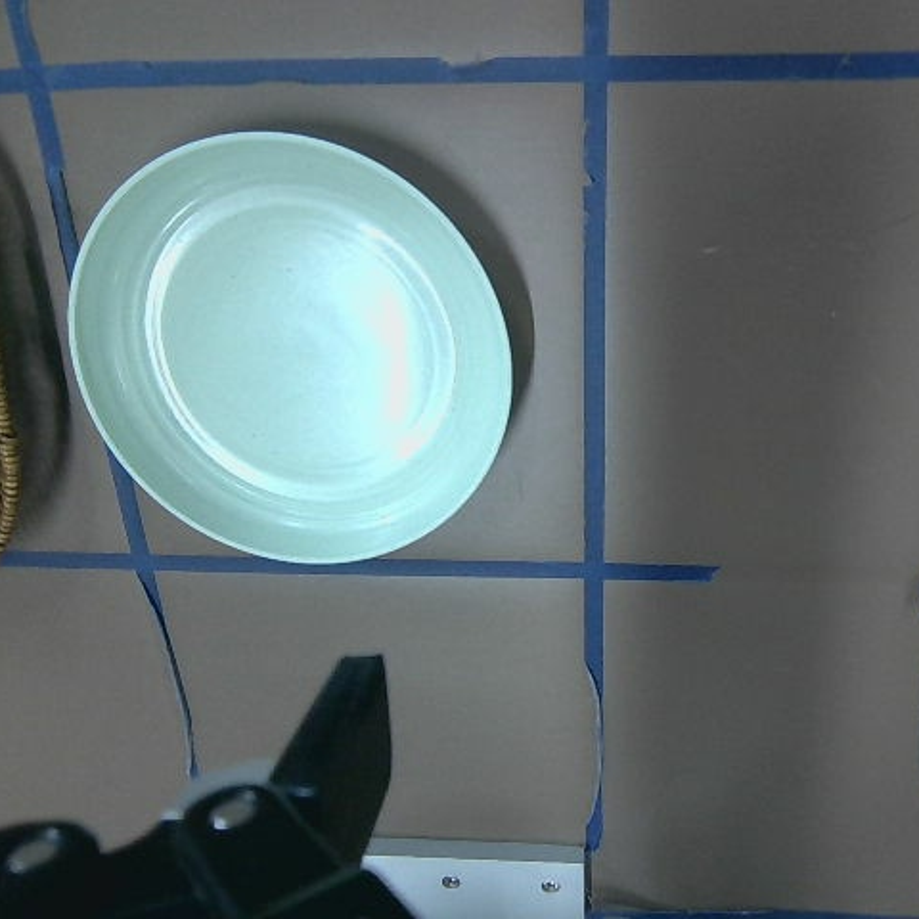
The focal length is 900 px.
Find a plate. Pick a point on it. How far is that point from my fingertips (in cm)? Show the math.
Where the fingertips would meet: at (653, 674), depth ~ 15.9 cm
Plate: at (288, 330), depth ~ 40.8 cm
Forward = object depth - fingertip depth = 40.8 - 15.9 = 24.9 cm
Right of the fingertips ~ -14.9 cm
Down from the fingertips ~ -9.7 cm
Distance = sqrt(forward**2 + right**2 + down**2) = sqrt(24.9**2 + (-14.9)**2 + (-9.7)**2) = 30.6 cm
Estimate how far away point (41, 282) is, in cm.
41.1
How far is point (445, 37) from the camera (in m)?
0.362
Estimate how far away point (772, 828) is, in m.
0.518
